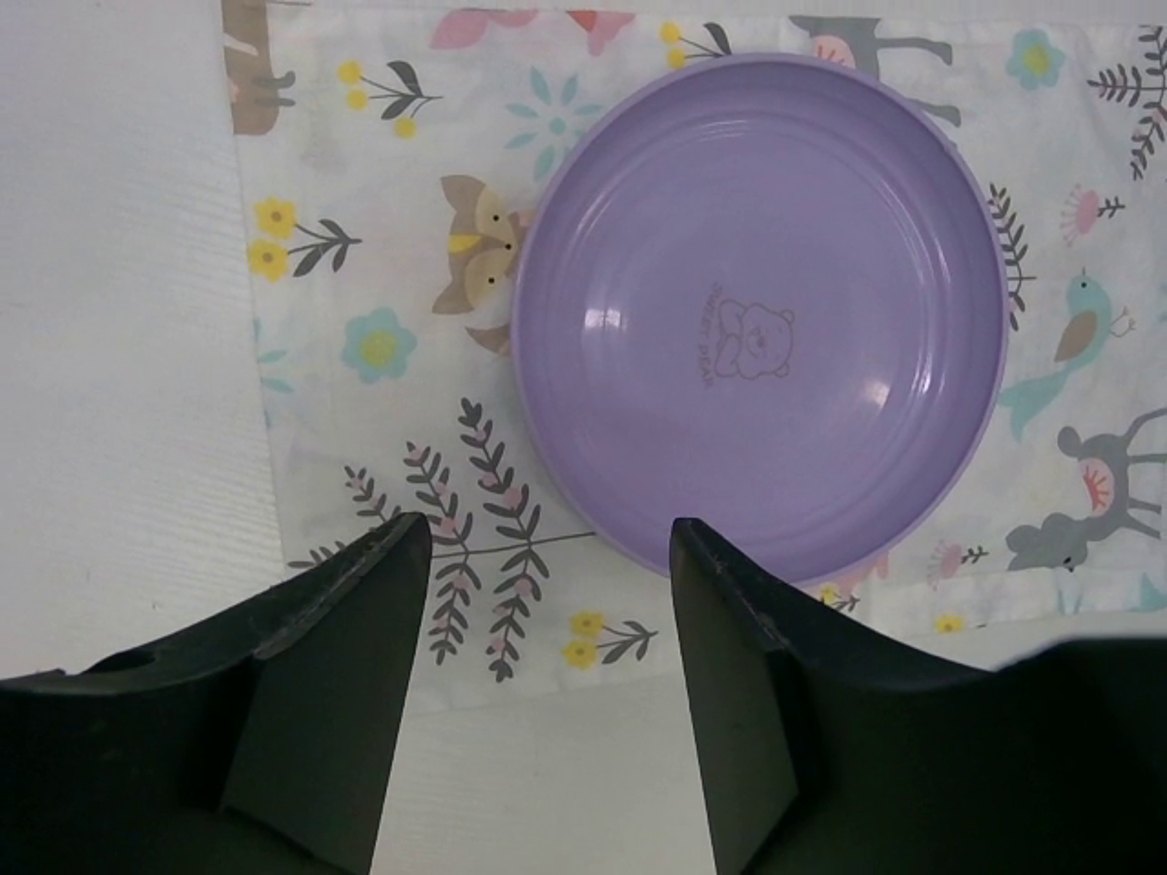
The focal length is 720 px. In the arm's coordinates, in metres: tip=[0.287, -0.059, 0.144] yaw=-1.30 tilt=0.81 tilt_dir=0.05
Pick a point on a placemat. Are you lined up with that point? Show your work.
Placemat: at (365, 347)
Where the gripper would land if it went straight down: (487, 459)
Error right in the image: about -0.043 m
Error up in the image: about 0.042 m
Image right, in the arm's axes = (cos(yaw), sin(yaw)) = (cos(-1.30), sin(-1.30)) = (0.267, -0.964)
Image up, in the arm's axes = (-sin(yaw), cos(yaw)) = (0.964, 0.267)
Move = error right * image right + error up * image up = -0.043 * (0.267, -0.964) + 0.042 * (0.964, 0.267) = (0.029, 0.053) m
Goal = tip + move = (0.287, -0.059) + (0.029, 0.053) = (0.316, -0.006) m
Distance to move = sqrt(0.029^2 + 0.053^2) = 0.060 m
Lined up (within 0.02 m)? 0.060 >= 0.02, so no
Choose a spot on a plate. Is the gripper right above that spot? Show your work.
Plate: at (757, 310)
Where the gripper would land if it went straight down: (487, 459)
Error right in the image: about 0.108 m
Error up in the image: about 0.058 m
Image right, in the arm's axes = (cos(yaw), sin(yaw)) = (cos(-1.30), sin(-1.30)) = (0.267, -0.964)
Image up, in the arm's axes = (-sin(yaw), cos(yaw)) = (0.964, 0.267)
Move = error right * image right + error up * image up = 0.108 * (0.267, -0.964) + 0.058 * (0.964, 0.267) = (0.085, -0.089) m
Goal = tip + move = (0.287, -0.059) + (0.085, -0.089) = (0.372, -0.148) m
Distance to move = sqrt(0.085^2 + (-0.089)^2) = 0.123 m
Lined up (within 0.02 m)? 0.123 >= 0.02, so no
